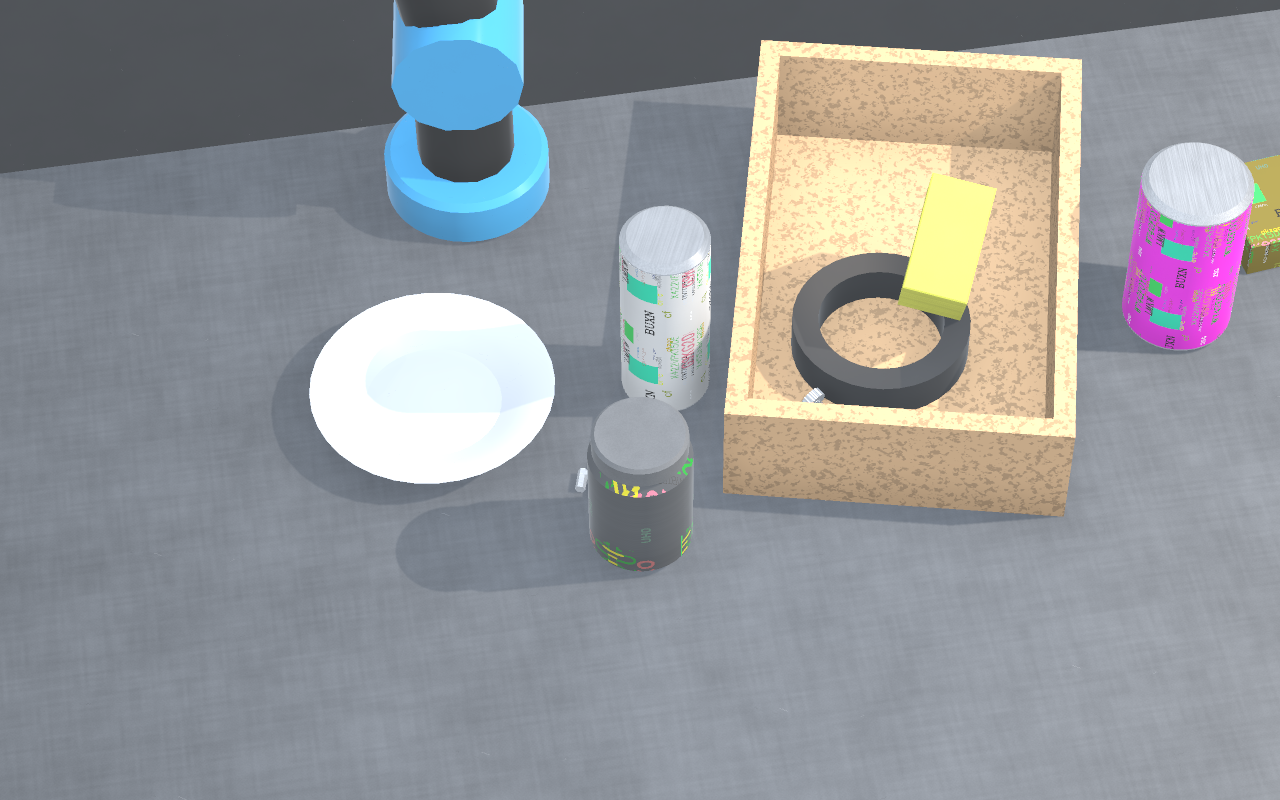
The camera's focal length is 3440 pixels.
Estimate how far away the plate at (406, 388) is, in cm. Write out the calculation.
Actual size ≈ 14.6 cm
Endpoints: (310, 388), (554, 388)
Apparent size = 554 - 310 = 244 px
Distance = focal length × actual size / apparent size = 3440 × 14.6 / 244 = 205.8 cm
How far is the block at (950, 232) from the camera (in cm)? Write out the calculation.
Actual size ≈ 8.3 cm
Endpoints: (929, 312), (964, 181)
Apparent size = √((964 - 929)² + (312 - 181)²) = 136 px
Distance = focal length × actual size / apparent size = 3440 × 8.3 / 136 = 209.9 cm
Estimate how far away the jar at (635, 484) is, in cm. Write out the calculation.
Actual size ≈ 5.9 cm
Endpoints: (588, 484), (692, 484)
Apparent size = 692 - 588 = 104 px
Distance = focal length × actual size / apparent size = 3440 × 5.9 / 104 = 195.2 cm
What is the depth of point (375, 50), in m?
2.63
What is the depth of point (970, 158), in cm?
218.7
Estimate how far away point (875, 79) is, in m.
2.15
